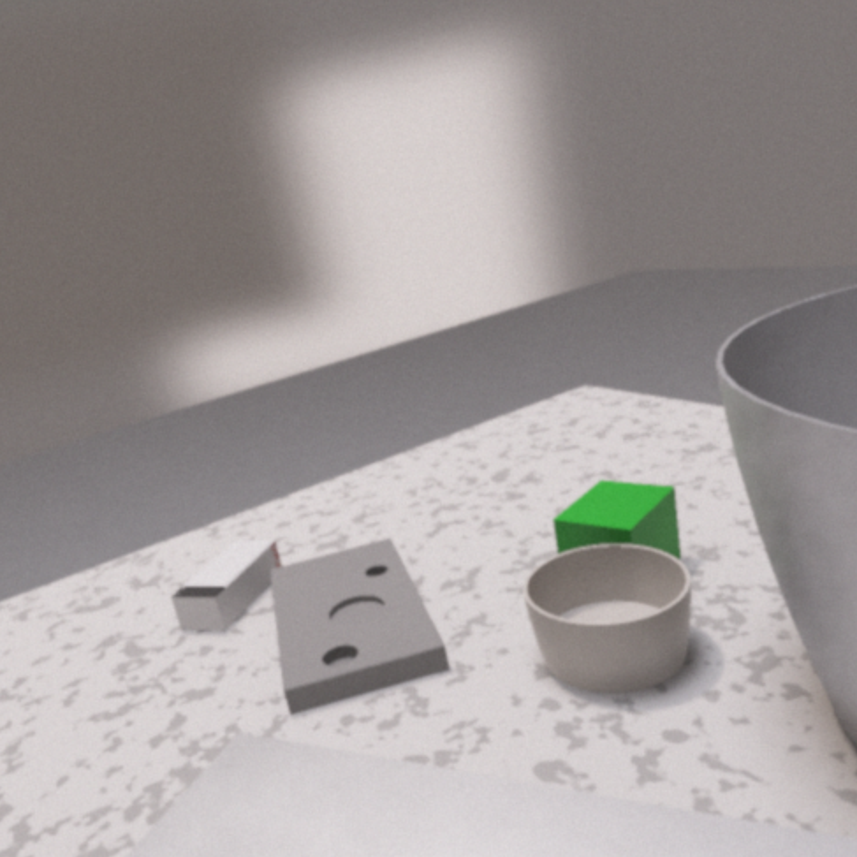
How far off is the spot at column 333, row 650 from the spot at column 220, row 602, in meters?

0.076 metres.

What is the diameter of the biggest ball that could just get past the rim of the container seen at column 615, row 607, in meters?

0.056 metres.

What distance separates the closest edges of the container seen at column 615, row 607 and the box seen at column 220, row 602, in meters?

0.147 metres.

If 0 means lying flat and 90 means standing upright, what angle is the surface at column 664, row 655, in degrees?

81 deg.

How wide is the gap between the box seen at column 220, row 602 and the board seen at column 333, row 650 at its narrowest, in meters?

0.004 metres.

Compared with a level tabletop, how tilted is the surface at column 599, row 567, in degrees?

85 deg.

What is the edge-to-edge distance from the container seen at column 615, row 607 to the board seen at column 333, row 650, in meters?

0.034 metres.

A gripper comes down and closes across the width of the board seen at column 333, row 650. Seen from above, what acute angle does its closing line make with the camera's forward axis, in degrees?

76 deg.

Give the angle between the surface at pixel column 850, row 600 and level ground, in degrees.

78 deg.

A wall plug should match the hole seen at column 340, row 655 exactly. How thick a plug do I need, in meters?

0.015 metres.

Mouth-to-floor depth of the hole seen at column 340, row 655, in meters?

0.006 metres.

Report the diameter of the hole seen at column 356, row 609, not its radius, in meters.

0.025 metres.

